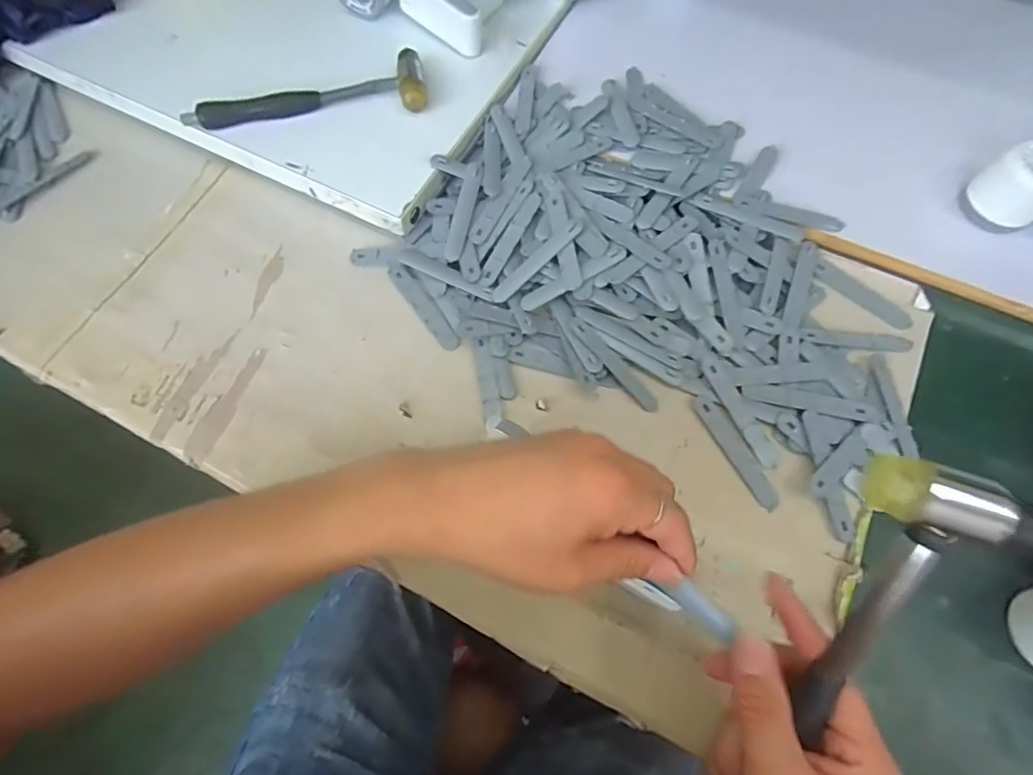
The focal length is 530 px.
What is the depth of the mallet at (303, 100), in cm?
49.3
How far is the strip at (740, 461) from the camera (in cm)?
40.7
